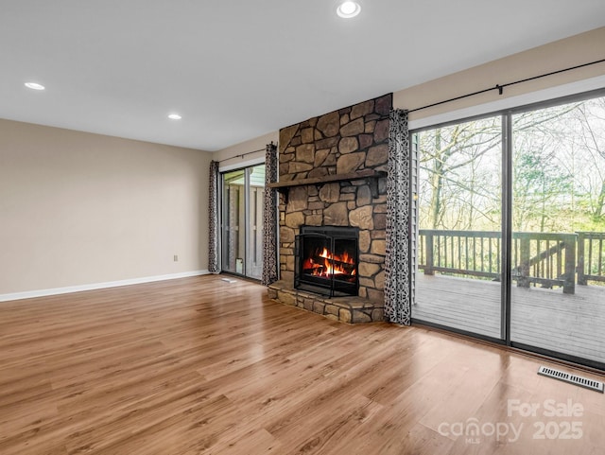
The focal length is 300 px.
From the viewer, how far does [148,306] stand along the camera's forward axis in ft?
14.0

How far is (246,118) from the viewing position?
180 inches

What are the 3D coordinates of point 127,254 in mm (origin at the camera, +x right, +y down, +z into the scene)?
(-3239, 506, 5633)

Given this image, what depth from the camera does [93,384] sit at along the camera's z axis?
223 cm

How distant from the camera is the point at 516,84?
274 cm

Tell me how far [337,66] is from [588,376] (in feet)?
11.0

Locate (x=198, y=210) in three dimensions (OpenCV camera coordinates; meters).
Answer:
(-2.26, -0.37, 6.61)

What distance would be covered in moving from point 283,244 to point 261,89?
243 cm

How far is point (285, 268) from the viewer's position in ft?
16.5

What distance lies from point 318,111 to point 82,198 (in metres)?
4.19

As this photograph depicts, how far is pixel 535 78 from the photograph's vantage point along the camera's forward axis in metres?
2.64

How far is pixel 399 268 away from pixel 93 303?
4.28 meters

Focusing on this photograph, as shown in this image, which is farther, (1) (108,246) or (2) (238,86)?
(1) (108,246)

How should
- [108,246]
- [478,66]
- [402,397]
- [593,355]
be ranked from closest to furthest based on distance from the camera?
[402,397]
[593,355]
[478,66]
[108,246]

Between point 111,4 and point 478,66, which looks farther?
point 478,66

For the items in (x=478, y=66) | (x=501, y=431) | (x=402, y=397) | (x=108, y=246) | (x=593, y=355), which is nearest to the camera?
(x=501, y=431)

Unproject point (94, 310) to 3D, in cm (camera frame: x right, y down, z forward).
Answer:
(-277, 111, 405)

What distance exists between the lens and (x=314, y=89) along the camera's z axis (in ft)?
11.6

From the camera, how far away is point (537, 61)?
263 centimetres

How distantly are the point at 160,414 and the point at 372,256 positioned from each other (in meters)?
2.69

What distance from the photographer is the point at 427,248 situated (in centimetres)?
359

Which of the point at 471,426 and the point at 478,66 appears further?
the point at 478,66

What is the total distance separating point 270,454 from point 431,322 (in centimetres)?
246
